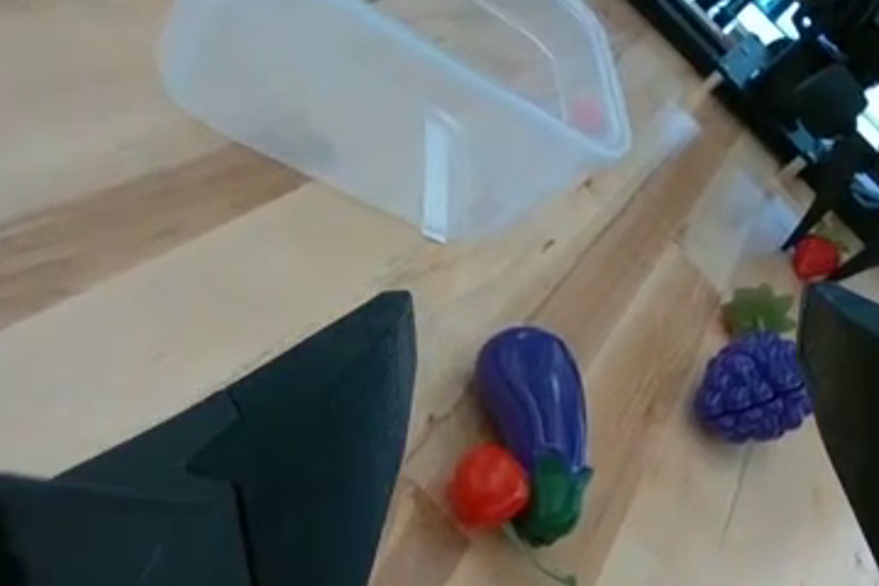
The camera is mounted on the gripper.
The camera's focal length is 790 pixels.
How far forward, along the gripper's axis, is the eggplant at (531, 379) from the tips of the jaws?

141 mm.

Gripper-to-eggplant at (531, 379) alignment offset, please.

Left: 10 mm / down: 104 mm.

